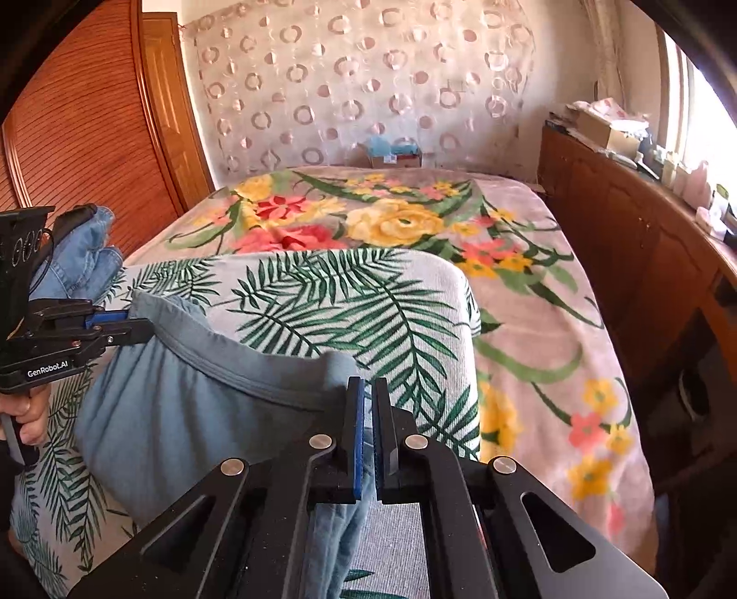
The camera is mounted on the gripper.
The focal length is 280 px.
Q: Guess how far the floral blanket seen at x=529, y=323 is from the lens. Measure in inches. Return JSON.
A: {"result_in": 20.1}
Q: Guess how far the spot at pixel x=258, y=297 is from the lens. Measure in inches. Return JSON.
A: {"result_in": 9.2}
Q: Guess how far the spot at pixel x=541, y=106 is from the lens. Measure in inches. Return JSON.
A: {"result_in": 46.1}
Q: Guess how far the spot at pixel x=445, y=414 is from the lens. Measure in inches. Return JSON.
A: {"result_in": 5.8}
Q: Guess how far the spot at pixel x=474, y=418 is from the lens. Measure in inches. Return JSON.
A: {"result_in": 5.7}
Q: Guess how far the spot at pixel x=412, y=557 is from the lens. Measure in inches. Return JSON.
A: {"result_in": 3.8}
